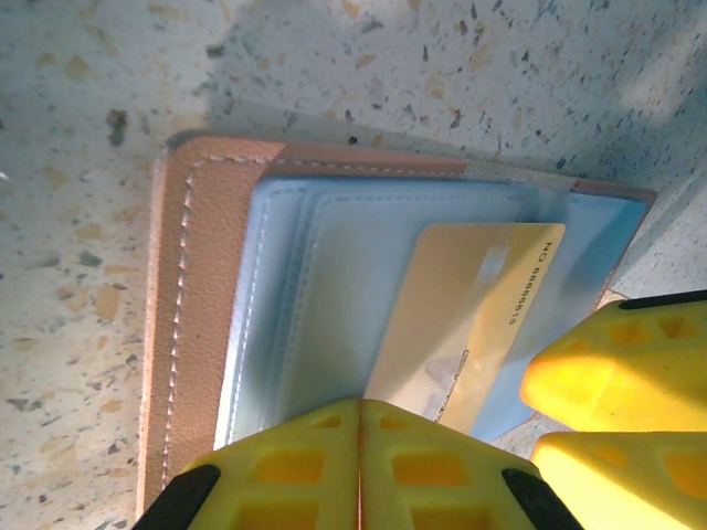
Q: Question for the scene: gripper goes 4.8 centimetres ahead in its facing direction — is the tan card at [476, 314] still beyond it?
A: no
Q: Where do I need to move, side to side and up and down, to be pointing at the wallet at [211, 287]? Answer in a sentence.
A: Getting the TCP in line with the wallet at [211, 287] takes 2.3 centimetres to the left and 4.0 centimetres up.
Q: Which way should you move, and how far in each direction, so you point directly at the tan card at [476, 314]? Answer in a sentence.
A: The horizontal and vertical correction to target the tan card at [476, 314] is 3.0 centimetres to the right and 1.1 centimetres up.
